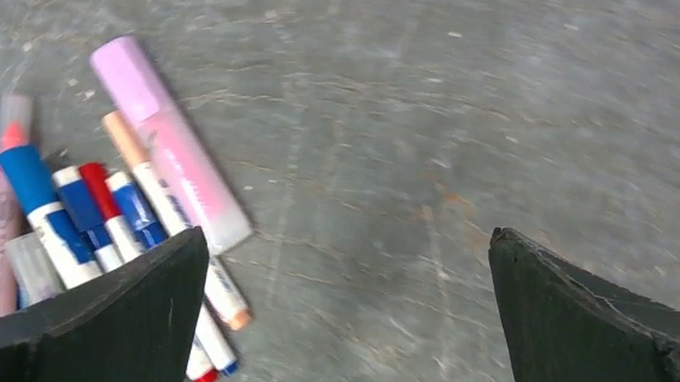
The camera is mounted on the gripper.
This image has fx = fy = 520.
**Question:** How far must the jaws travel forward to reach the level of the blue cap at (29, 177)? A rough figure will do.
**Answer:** 7 cm along the approach axis.

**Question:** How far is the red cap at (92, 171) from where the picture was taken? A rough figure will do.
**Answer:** Looks like 25 cm.

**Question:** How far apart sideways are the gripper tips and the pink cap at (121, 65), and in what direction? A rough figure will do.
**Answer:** 11 cm left, roughly.

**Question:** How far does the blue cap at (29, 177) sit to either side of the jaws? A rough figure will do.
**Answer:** It comes to 15 cm left.

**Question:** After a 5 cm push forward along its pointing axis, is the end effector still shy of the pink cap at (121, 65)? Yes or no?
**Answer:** yes

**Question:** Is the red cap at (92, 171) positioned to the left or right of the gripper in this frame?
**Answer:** Left for the red cap at (92, 171).

